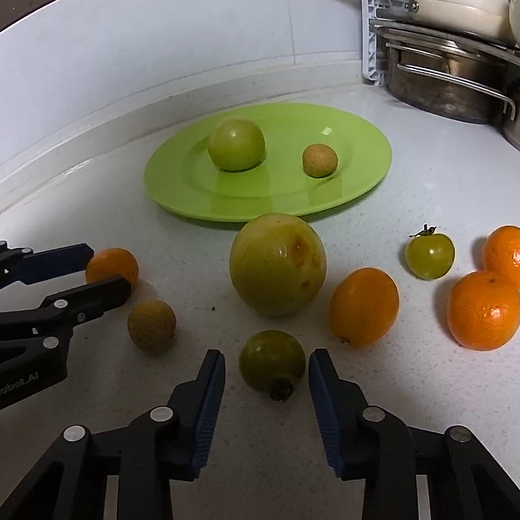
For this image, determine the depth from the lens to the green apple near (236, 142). 22 centimetres
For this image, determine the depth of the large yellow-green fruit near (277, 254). 13 centimetres
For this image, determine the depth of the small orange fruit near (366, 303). 12 centimetres
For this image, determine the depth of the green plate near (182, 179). 24 centimetres
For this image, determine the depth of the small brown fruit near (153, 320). 14 centimetres
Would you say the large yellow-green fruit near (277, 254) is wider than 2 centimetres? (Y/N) Y
